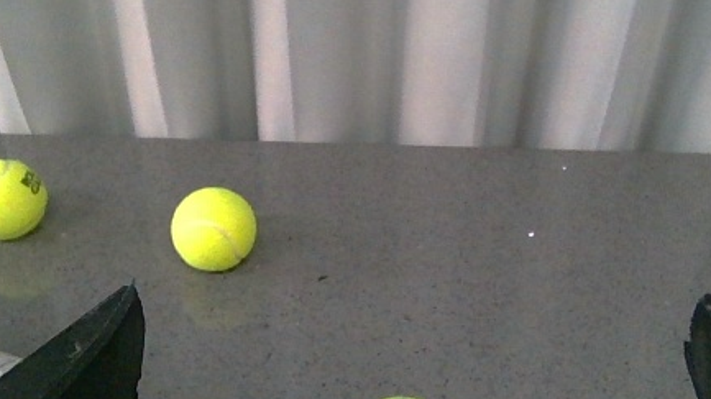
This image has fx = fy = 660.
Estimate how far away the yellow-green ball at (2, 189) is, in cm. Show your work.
Actual span ≈ 6.7 cm
Endpoints: (2, 160), (2, 238)
Apparent span = 238 - 160 = 78 px
Distance = focal length × actual span / apparent span = 660 × 6.7 / 78 = 56.7 cm
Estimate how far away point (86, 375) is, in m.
0.08
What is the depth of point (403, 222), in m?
0.60
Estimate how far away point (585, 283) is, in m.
0.53
